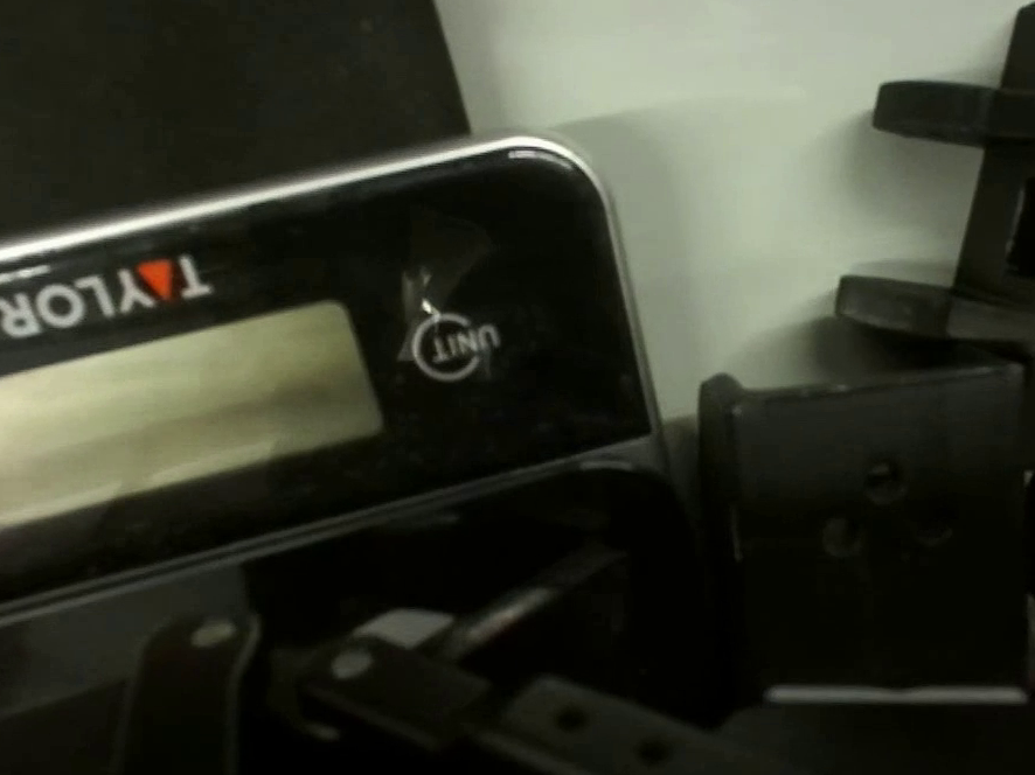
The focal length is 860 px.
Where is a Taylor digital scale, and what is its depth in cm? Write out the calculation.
Location: (212, 377)
Edges: (191, 203), (274, 550)
Size in pixels = √((274 - 191)² + (550 - 203)²) = 357 px
True size ≈ 5.4 cm
Distance = focal length · true size / size in pixels = 860 · 5.4 / 357 = 13.0 cm
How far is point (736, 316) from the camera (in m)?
0.166
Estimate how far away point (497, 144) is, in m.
0.129
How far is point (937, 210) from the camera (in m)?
0.163
